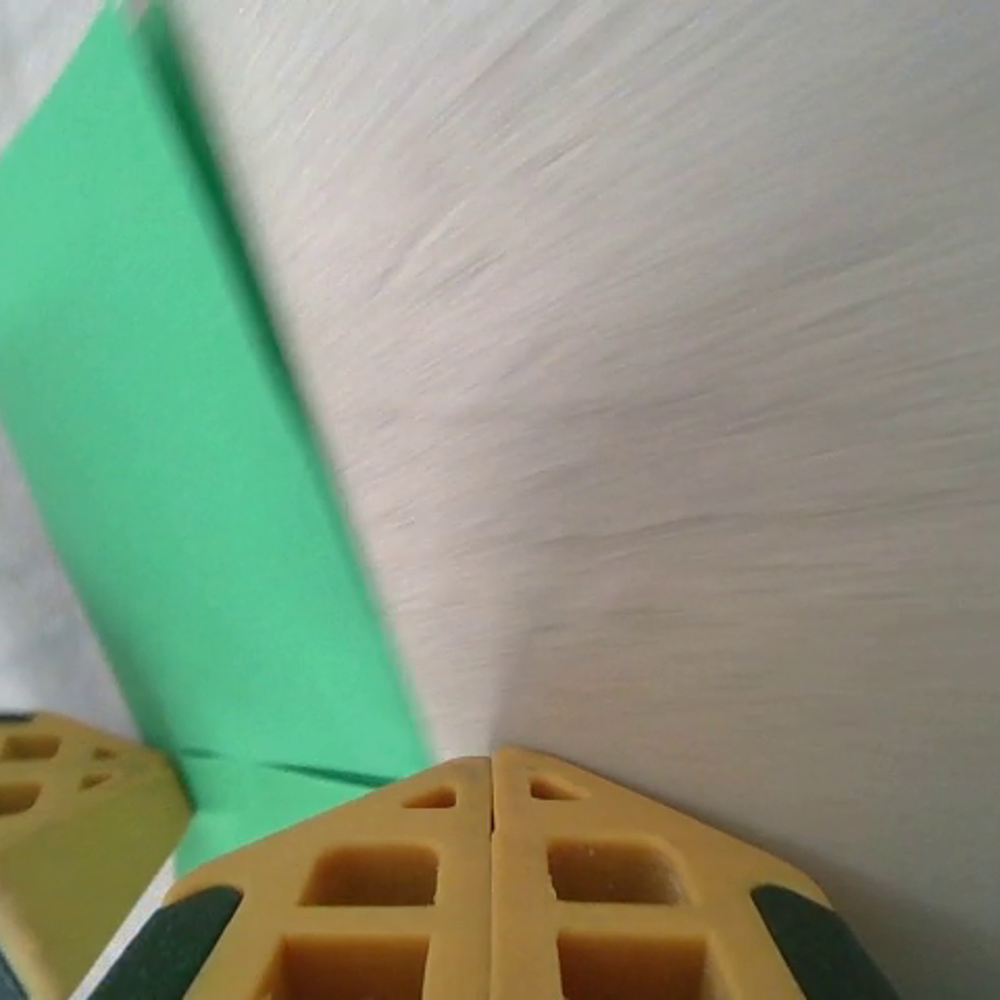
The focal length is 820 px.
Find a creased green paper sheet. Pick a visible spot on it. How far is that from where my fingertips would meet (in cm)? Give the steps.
Where the fingertips would meet: pixel (499, 791), depth ≈ 9.4 cm
Creased green paper sheet: pixel (92, 269), depth ≈ 12.2 cm
Ahead = object depth - fingertip depth = 12.2 - 9.4 = 2.8 cm
Right of the fingertips ≈ -6.1 cm
Down from the fingertips ≈ -6.8 cm
Straight-line distance = √(ahead² + right² + down²) = √(2.8² + (-6.1)² + (-6.8)²) = 9.6 cm
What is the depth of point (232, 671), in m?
0.13
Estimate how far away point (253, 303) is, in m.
0.10
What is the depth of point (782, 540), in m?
0.06
